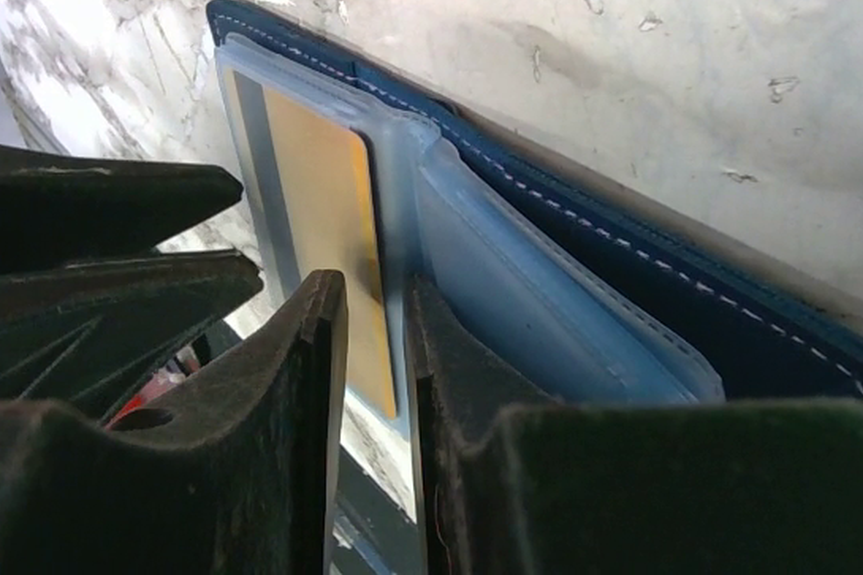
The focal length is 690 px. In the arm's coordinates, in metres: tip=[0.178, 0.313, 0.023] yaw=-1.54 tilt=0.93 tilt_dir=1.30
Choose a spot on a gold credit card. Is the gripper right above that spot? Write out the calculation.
Gold credit card: pixel (317, 167)
Spot straight below the gripper: (375, 285)
Gap right in the picture ≈ -0.017 m
Gap up in the picture ≈ 0.023 m
Picture right, in the arm's axes = (cos(yaw), sin(yaw)) = (cos(-1.54), sin(-1.54)) = (0.031, -1.000)
Picture up, in the arm's axes = (-sin(yaw), cos(yaw)) = (1.000, 0.031)
Move = gap right · picture right + gap up · picture up = -0.017 · (0.031, -1.000) + 0.023 · (1.000, 0.031) = (0.022, 0.018) m
New position = tip + move = (0.178, 0.313) + (0.022, 0.018) = (0.200, 0.331) m
Length of the move = √(0.022² + 0.018²) = 0.028 m
Lined up (within 0.02 m)? 0.028 ≥ 0.02, so no
